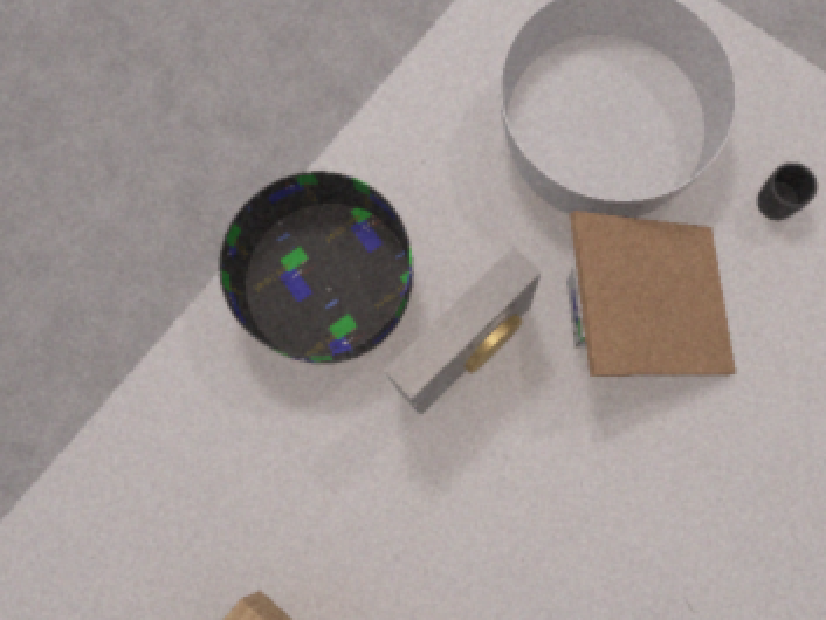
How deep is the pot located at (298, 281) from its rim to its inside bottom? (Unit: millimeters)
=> 52
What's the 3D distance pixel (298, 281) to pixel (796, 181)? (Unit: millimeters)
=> 361
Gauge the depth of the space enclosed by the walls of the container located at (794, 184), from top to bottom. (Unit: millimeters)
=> 29
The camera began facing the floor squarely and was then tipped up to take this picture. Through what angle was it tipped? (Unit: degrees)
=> 13
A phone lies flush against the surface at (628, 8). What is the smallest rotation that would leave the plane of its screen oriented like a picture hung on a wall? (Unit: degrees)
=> 6
